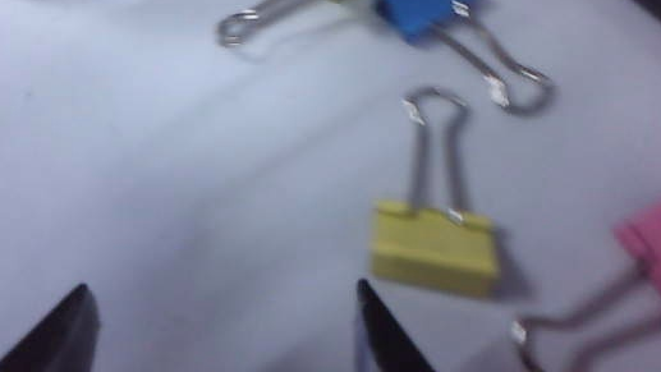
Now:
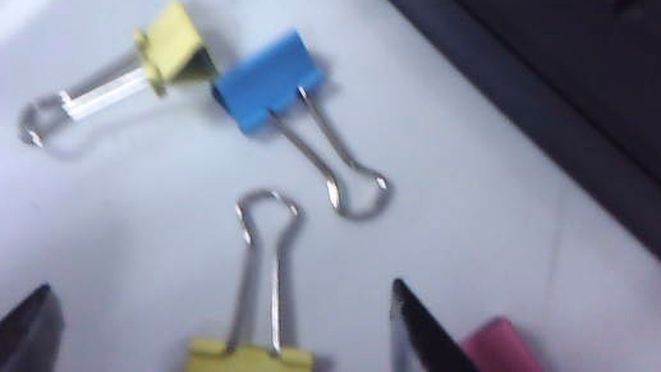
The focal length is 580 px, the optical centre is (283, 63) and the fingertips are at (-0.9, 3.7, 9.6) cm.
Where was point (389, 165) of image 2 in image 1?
[549, 68]
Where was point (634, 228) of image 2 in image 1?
out of view
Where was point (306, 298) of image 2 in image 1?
[479, 177]
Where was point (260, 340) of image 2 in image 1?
[440, 208]
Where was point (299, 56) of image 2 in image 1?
out of view
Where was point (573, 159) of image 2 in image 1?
out of view
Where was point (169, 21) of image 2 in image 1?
out of view
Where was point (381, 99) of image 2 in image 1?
[536, 11]
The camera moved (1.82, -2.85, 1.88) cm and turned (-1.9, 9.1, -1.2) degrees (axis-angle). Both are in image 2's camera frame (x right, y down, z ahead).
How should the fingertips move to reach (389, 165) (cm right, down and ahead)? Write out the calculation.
In image 1: (549, 68)
Lens distortion: small
With the camera's turn undone = (549, 68) rotated by (1.9, -9.1, 1.2) degrees = (444, 53)
Parallax in y = 53 - 165 = -112 px
Pixels from centre = 53 - 63 = -10 px
Depth = (focal length * move down - pixels from centre * move ahead) / parallax = (580 * (-2.85) - (-10) * 1.88) / (-112) = (-1653 - (-18.8)) / (-112) = -1634.2 / (-112) = 14.6 cm
Right of the camera = (x - centre x) * depth / focal length = (389 - 283) * 14.6 / 580 = 2.7 cm
Down from the camera = (y - centre y) * depth / focal length = (165 - 63) * 14.6 / 580 = 2.6 cm
Offset = (right, down, depth) - fingertips = (2.7, 2.6, 14.6) - (-0.9, 3.7, 9.6) = (3.6, -1.1, 5.0) cm
Between the fingers? no
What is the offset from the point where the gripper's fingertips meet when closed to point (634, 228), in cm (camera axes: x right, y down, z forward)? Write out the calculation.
In image 1: out of view, so can't triangulate
Depth ≈ 12.8 cm
Right of the camera = (x - centre x) * depth / focal length = (634 - 283) * 12.8 / 580 = 7.7 cm
Down from the camera = (y - centre y) * depth / focal length = (228 - 63) * 12.8 / 580 = 3.6 cm
Offset = (right, down, depth) - fingertips = (7.7, 3.6, 12.8) - (-0.9, 3.7, 9.6) = (8.6, -0.1, 3.2) cm
Between the fingers? no
